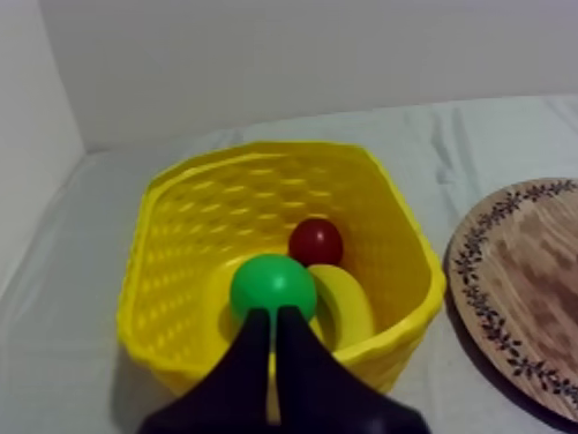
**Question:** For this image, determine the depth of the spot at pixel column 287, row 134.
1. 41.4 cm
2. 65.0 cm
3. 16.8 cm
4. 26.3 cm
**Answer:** 2

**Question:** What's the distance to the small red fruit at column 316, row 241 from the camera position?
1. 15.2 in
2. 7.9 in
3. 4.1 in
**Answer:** 1

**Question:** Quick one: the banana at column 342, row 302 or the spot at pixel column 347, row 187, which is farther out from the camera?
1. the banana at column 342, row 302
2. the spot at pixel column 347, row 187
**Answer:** 2

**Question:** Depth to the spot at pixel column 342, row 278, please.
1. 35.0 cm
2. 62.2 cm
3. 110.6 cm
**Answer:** 1

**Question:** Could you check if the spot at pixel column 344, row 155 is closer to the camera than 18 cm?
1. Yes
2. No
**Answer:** 2

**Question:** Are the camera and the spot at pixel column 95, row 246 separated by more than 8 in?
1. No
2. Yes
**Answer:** 2

